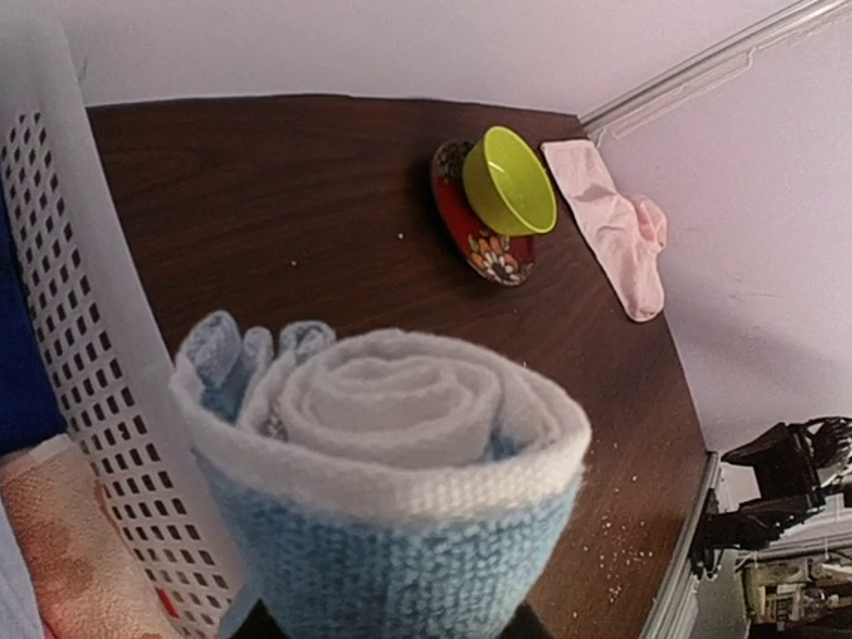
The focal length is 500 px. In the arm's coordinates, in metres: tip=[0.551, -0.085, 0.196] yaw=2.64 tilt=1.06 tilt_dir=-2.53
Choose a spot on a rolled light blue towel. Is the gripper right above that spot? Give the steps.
Rolled light blue towel: at (382, 497)
Where the gripper would land: (167, 525)
Offset right in the picture ≈ -0.033 m, ignoring height (the point only appears right of the landing spot because of the viewpoint)
Offset up in the picture ≈ 0.010 m
Picture right, in the arm's axes = (cos(yaw), sin(yaw)) = (cos(2.64), sin(2.64)) = (-0.877, 0.481)
Picture up, in the arm's axes = (-sin(yaw), cos(yaw)) = (-0.481, -0.877)
Move = offset right × picture right + offset up × picture up = -0.033 × (-0.877, 0.481) + 0.010 × (-0.481, -0.877) = (0.024, -0.025) m
New position = tip + move = (0.551, -0.085) + (0.024, -0.025) = (0.575, -0.110) m
Distance to move = √(0.024² + (-0.025)²) = 0.035 m
Lined up (within 0.02 m)? 0.035 ≥ 0.02, so no
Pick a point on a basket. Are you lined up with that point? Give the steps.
Basket: at (61, 311)
Where the gripper would land: (167, 525)
Offset right in the picture ≈ -0.073 m
Offset up in the picture ≈ 0.074 m
Picture right, in the arm's axes = (cos(yaw), sin(yaw)) = (cos(2.64), sin(2.64)) = (-0.877, 0.481)
Picture up, in the arm's axes = (-sin(yaw), cos(yaw)) = (-0.481, -0.877)
Move = offset right × picture right + offset up × picture up = -0.073 × (-0.877, 0.481) + 0.074 × (-0.481, -0.877) = (0.028, -0.100) m
New position = tip + move = (0.551, -0.085) + (0.028, -0.100) = (0.579, -0.185) m
Distance to move = √(0.028² + (-0.100)²) = 0.104 m
Lined up (within 0.02 m)? 0.104 ≥ 0.02, so no
